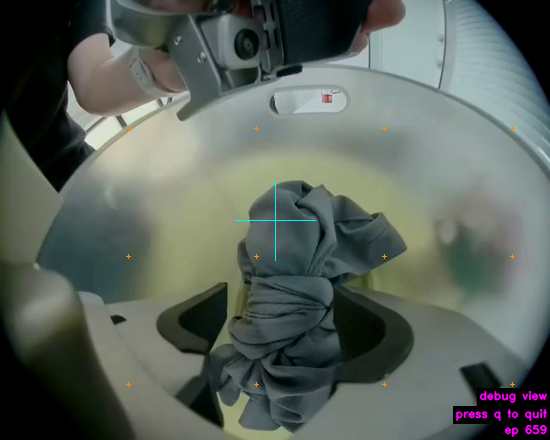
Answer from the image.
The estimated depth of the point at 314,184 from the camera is 0.311 m.
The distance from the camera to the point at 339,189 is 0.290 m.
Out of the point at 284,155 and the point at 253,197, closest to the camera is the point at 253,197.
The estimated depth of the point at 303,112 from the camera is 0.573 m.
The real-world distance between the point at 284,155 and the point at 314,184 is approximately 0.168 m.
